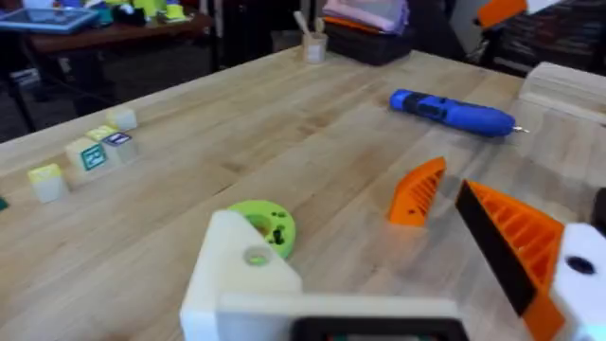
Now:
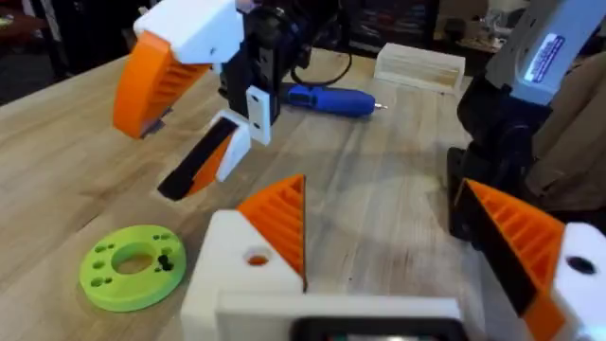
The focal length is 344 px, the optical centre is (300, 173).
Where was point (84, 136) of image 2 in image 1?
[231, 119]
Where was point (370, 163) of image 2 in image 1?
[496, 188]
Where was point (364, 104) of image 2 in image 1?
[500, 124]
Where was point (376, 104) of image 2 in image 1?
[515, 126]
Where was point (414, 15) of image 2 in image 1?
[583, 33]
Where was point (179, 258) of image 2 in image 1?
[290, 235]
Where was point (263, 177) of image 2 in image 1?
[377, 181]
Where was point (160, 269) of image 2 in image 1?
[273, 241]
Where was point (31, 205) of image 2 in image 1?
[185, 166]
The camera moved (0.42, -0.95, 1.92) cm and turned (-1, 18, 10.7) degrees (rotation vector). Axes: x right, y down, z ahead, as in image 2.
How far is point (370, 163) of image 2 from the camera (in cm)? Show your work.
Same point in image 1: (496, 188)
Lens distortion: small
Corrected for the turn = (496, 188) rotated by (1, -18, -10.7) degrees = (371, 157)
Parallax in y = 157 − 163 = -6 px, too small to triangulate
Depth ≈ 50.9 cm
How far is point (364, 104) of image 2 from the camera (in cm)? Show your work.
Same point in image 1: (500, 124)
Lens distortion: small
Corrected for the turn = (500, 124) rotated by (1, -18, -10.7) degrees = (364, 101)
Parallax in y = 101 − 104 = -3 px, too small to triangulate
Depth ≈ 59.9 cm
